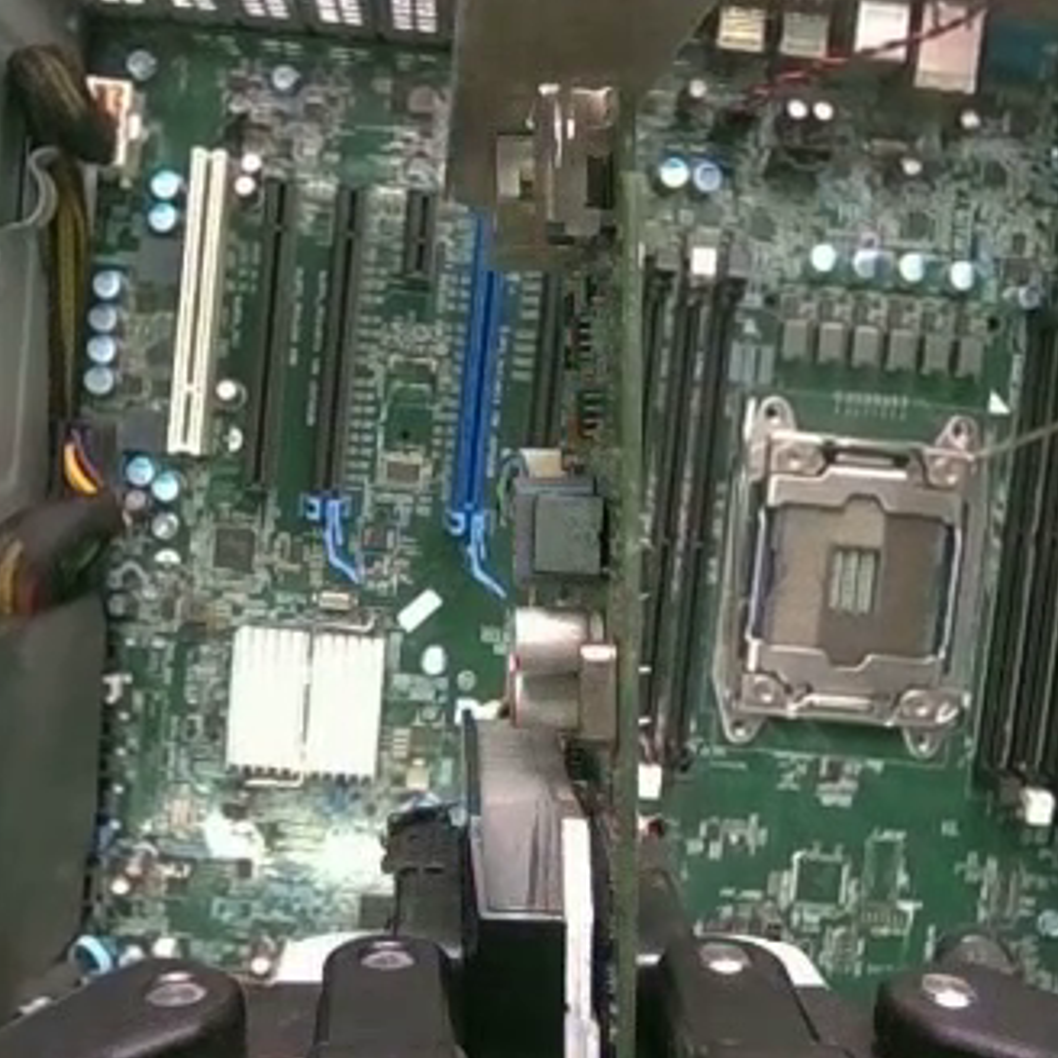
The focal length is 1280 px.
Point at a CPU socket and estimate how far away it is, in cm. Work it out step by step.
Location: (856, 533)
Edges: (837, 717), (862, 441)
Span in the image = √((862 - 837)² + (717 - 441)²) = 277 px
Actual span ≈ 8.2 cm
Distance from the camera = focal length · actual span / span in the image = 1280 · 8.2 / 277 = 37.9 cm
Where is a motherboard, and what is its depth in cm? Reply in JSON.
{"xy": [904, 285], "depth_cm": 36.9}
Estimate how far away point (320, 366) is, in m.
0.370
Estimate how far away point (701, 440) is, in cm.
37.2
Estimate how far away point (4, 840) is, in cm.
28.0
